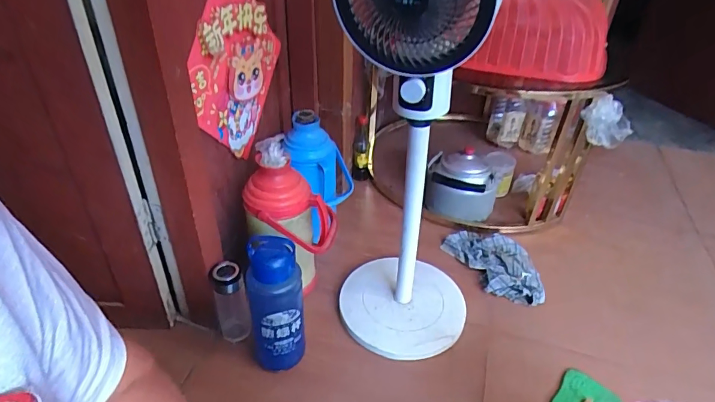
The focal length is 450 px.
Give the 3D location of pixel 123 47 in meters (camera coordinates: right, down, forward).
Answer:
(-0.347, -0.228, 0.661)

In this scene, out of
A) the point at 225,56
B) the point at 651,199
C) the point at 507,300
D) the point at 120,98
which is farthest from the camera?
the point at 651,199

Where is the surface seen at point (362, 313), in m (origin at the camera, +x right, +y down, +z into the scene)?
(0.012, 0.262, 1.036)

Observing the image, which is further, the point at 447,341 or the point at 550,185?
the point at 550,185

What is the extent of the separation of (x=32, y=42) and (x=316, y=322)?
0.76m

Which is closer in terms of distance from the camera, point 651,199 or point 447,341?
point 447,341

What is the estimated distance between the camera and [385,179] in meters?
1.49

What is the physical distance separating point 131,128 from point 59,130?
10.2 centimetres

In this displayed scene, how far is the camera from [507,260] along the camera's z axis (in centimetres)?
120.0

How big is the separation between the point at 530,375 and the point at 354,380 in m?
0.37

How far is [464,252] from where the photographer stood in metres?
1.25

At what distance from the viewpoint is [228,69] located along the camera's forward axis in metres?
0.90

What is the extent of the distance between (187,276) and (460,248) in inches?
28.44

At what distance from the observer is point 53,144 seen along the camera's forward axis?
721mm

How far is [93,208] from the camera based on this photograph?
80.3cm

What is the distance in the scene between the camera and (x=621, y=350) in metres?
0.98

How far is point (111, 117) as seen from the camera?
2.390ft

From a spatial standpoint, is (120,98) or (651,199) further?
(651,199)

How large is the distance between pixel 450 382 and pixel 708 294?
30.77 inches

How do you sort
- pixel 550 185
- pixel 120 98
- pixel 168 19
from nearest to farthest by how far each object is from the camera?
1. pixel 168 19
2. pixel 120 98
3. pixel 550 185

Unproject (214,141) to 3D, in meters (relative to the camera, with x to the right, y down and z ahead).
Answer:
(-0.298, -0.124, 0.927)

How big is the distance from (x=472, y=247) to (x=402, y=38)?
2.466 ft

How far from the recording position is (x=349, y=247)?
1.23m
